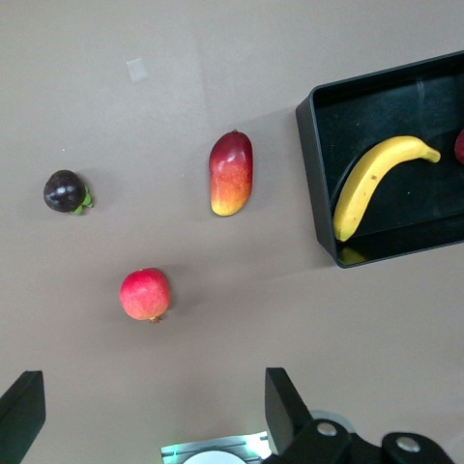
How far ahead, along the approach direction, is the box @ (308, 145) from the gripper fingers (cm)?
36.6cm
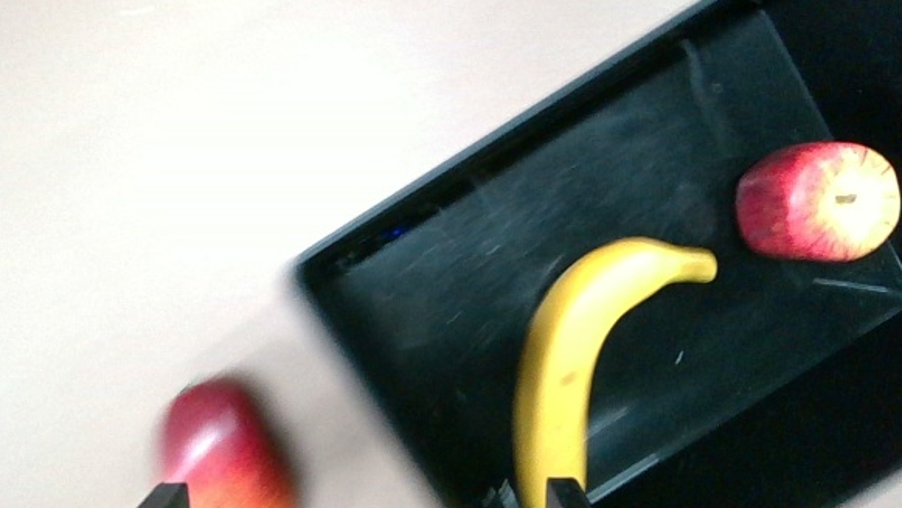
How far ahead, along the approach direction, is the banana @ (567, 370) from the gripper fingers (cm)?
17.1cm
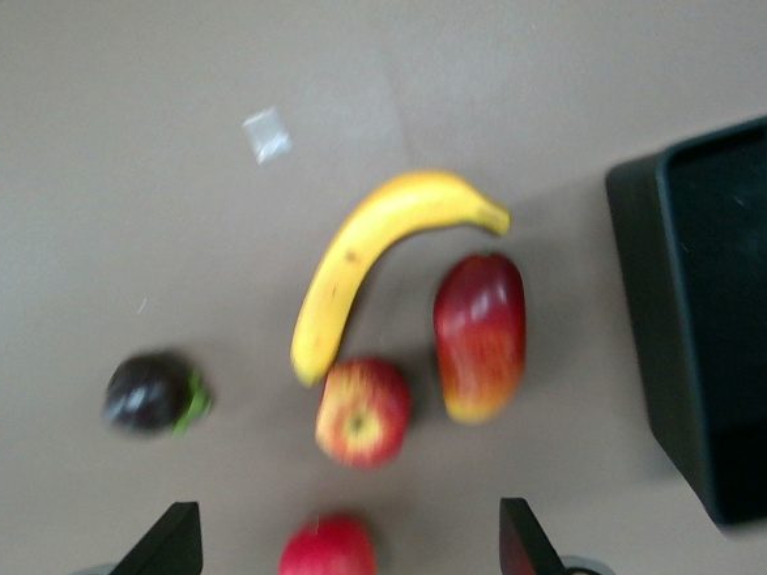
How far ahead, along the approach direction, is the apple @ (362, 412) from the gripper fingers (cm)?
18.1cm
